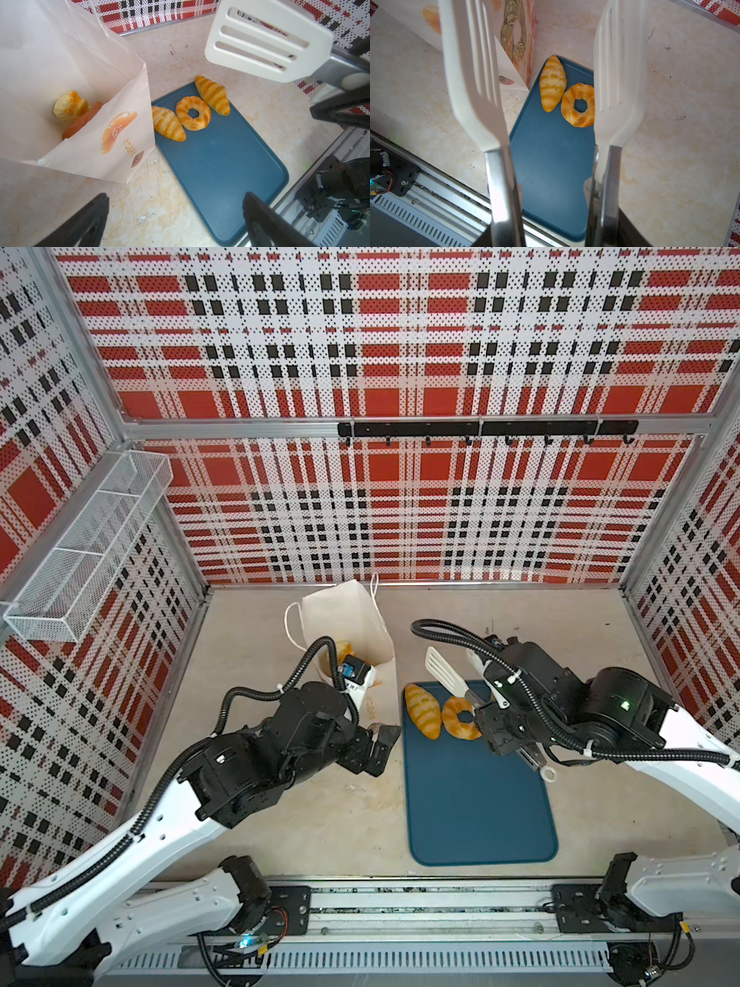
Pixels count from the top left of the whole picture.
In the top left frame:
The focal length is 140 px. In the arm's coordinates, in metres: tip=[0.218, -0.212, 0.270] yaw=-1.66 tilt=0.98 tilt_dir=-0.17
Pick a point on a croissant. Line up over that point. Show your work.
Croissant: at (169, 124)
Going straight down, the gripper lands at: (162, 204)
Offset right in the picture ≈ 0.009 m
Offset up in the picture ≈ 0.166 m
Picture right, in the arm's axes = (cos(yaw), sin(yaw)) = (cos(-1.66), sin(-1.66)) = (-0.089, -0.996)
Picture up, in the arm's axes = (-sin(yaw), cos(yaw)) = (0.996, -0.089)
Move = offset right × picture right + offset up × picture up = 0.009 × (-0.089, -0.996) + 0.166 × (0.996, -0.089) = (0.165, -0.024) m
Goal = tip + move = (0.218, -0.212) + (0.165, -0.024) = (0.383, -0.236) m
Length of the move = √(0.165² + (-0.024)²) = 0.167 m
Lined up before moving (within 0.02 m)? 0.167 ≥ 0.02, so no
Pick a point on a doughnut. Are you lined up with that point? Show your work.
Doughnut: at (193, 116)
Going straight down, the gripper lands at: (162, 204)
Offset right in the picture ≈ 0.087 m
Offset up in the picture ≈ 0.218 m
Picture right, in the arm's axes = (cos(yaw), sin(yaw)) = (cos(-1.66), sin(-1.66)) = (-0.089, -0.996)
Picture up, in the arm's axes = (-sin(yaw), cos(yaw)) = (0.996, -0.089)
Move = offset right × picture right + offset up × picture up = 0.087 × (-0.089, -0.996) + 0.218 × (0.996, -0.089) = (0.209, -0.106) m
Goal = tip + move = (0.218, -0.212) + (0.209, -0.106) = (0.427, -0.318) m
Length of the move = √(0.209² + (-0.106)²) = 0.234 m
Lined up (within 0.02 m)? 0.234 ≥ 0.02, so no
